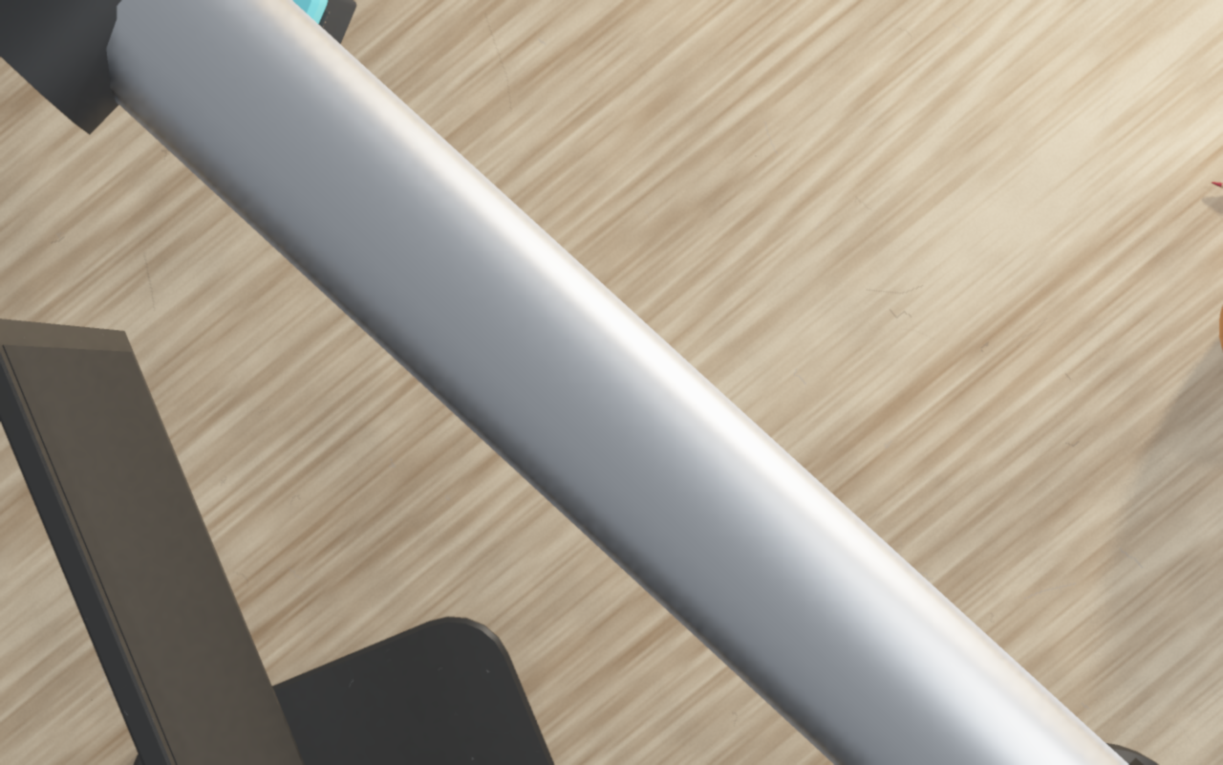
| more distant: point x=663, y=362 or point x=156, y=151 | point x=156, y=151 |
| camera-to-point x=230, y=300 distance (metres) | 1.60 |
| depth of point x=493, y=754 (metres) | 1.59 |
